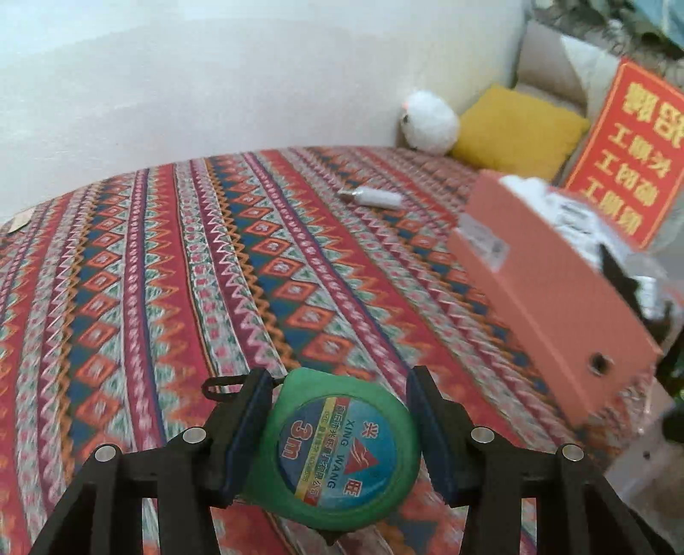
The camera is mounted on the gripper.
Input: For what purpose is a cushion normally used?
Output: Providing comfort or support when sitting or resting
Input: From where this photo was taken, how far away is the round green tape measure at pixel (342, 444)?
Output: Around 8.3 centimetres
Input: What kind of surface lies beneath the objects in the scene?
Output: A patterned, multicoloured striped cloth
Input: Depth estimate for the point at (370, 506), please.
Output: Around 7.0 centimetres
Input: what's the real distance the round green tape measure at pixel (342, 444) to the point at (439, 461)
Output: Around 3.6 centimetres
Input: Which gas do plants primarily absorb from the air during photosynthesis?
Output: Carbon dioxide
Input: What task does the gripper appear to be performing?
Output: Holding a tape measure
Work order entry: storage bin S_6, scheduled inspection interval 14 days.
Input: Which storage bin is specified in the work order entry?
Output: S_6
